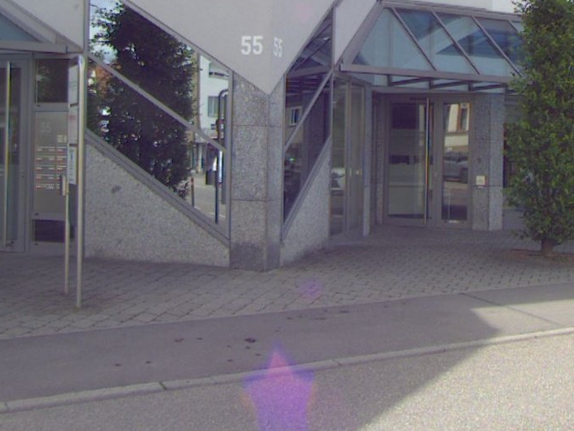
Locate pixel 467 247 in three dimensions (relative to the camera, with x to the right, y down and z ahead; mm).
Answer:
(2525, 421, 11610)

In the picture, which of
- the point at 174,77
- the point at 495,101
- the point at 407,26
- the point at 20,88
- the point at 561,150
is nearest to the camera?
the point at 20,88

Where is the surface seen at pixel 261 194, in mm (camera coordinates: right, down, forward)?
(-286, -232, 9243)

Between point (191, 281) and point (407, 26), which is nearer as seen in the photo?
point (191, 281)

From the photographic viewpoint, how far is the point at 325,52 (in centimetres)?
1145

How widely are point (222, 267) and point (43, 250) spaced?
2.41m

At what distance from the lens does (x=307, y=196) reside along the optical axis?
423 inches

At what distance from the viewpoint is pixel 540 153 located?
11.4 m

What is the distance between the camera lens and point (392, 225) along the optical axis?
1438cm

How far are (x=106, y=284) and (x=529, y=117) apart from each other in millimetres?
6463

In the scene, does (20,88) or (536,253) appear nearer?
(20,88)

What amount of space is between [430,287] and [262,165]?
88.7 inches

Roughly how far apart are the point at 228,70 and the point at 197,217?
1.65 m

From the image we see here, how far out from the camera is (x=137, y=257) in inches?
382

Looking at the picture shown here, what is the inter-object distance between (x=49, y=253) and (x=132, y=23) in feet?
13.2

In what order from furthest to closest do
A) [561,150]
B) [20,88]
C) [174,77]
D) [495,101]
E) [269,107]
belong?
[495,101], [174,77], [561,150], [20,88], [269,107]

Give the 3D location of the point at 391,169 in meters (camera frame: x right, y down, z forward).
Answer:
(2.24, -0.96, 17.66)

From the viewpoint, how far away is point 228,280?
8786mm

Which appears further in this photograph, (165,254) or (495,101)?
(495,101)

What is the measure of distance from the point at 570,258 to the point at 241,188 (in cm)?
458

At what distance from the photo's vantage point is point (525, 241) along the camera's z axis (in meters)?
12.4

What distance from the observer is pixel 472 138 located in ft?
48.9

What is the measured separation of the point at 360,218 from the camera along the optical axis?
13475mm
